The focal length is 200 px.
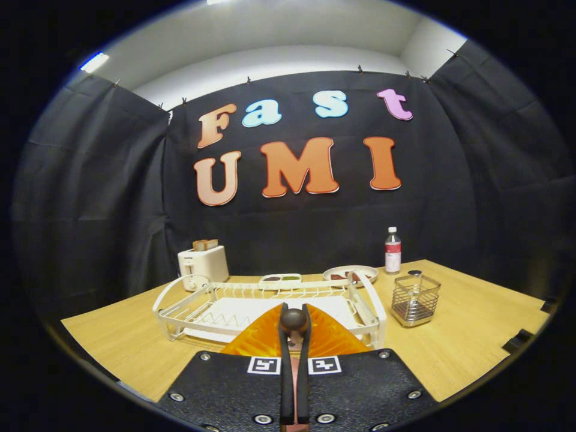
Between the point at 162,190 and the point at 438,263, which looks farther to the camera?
the point at 162,190

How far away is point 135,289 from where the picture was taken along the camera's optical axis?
688 mm

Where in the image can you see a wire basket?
(415, 301)

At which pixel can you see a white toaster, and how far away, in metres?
(201,264), 0.566 metres

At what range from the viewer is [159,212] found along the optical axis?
3.095 ft

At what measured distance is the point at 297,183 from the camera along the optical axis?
867 mm

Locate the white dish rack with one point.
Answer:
[192,309]

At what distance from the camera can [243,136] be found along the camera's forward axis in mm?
924

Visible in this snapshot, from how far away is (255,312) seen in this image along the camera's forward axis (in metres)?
0.402

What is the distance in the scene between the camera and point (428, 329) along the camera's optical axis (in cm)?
22.0

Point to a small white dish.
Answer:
(280, 279)

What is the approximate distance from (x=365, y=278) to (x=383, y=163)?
713 millimetres

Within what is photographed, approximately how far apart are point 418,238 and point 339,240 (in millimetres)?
387

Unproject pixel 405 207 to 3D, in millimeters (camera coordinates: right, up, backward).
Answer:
(532, 48, -781)

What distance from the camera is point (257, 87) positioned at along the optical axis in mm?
926

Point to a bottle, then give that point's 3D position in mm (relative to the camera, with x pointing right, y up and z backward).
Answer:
(393, 250), at (367, -134, -602)

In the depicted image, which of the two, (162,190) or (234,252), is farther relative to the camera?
(162,190)

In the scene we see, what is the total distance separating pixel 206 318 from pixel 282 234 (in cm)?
56.6

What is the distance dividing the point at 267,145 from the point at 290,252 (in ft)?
1.940

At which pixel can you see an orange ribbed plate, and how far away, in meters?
(333, 336), 0.089 meters

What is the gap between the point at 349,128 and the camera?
2.732 ft

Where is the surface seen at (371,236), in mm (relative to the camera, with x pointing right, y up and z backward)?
(364, -99, -804)

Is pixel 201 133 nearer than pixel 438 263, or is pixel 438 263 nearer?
pixel 438 263
